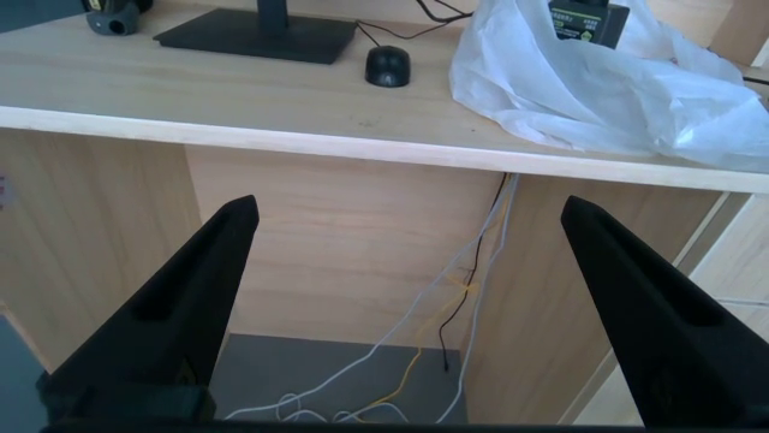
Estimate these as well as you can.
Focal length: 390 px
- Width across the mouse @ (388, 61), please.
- 4.6 centimetres
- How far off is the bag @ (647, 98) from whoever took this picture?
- 24.9 centimetres
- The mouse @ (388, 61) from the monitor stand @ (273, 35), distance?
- 19.0 centimetres
